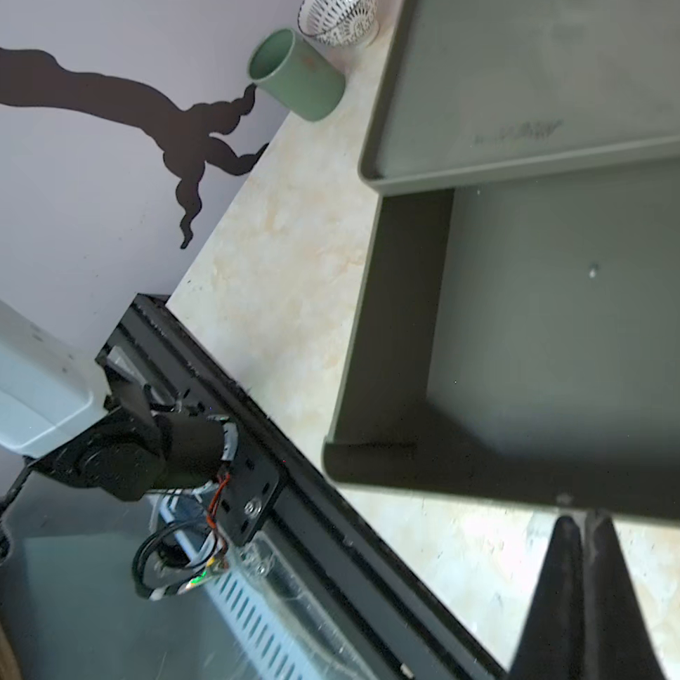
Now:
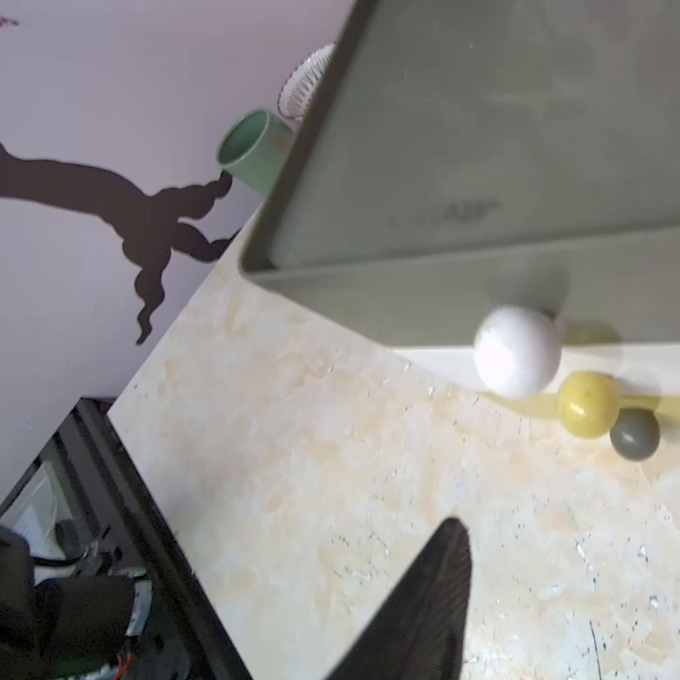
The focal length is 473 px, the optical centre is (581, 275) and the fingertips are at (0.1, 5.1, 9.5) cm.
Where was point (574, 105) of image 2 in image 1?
[595, 33]
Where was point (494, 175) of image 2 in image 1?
[538, 95]
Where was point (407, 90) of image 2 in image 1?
[468, 27]
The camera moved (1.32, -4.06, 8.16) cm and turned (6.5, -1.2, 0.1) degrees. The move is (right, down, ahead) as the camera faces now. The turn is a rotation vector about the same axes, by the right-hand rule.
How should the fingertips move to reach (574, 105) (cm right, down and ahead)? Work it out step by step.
Match in image 1: (595, 33)
Lens distortion: small, but non-square pixels can throw off triangulation
Depth ~ 14.8 cm
Right of the camera ~ -0.2 cm
Down from the camera ~ -5.0 cm
Offset = (right, down, depth) - fingertips = (-0.2, -5.0, 14.8) - (0.1, 5.1, 9.5) = (-0.3, -10.1, 5.3) cm
Would closing now pinch that exact spot? no
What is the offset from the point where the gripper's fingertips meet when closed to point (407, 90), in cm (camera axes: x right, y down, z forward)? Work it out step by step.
Match in image 1: (468, 27)
Lens distortion: small
With the camera's turn undone = (468, 27) rotated by (-6.5, 1.2, -0.1) degrees = (483, 93)
Disparity in x = 483 - 407 = 76 px
Pixels from centre = 483 - 581 = -98 px
Depth = (focal length * move right - pixels from centre * move ahead) / disparity = (473 * 1.32 - (-98) * 8.16) / 76 = (624.36 - (-799.68)) / 76 = 1424.04 / 76 = 18.7 cm
Right of the camera ~ -6.8 cm
Down from the camera ~ -6.8 cm
Offset = (right, down, depth) - fingertips = (-6.8, -6.8, 18.7) - (0.1, 5.1, 9.5) = (-6.9, -11.9, 9.2) cm
Would closing now pinch that exact spot? no
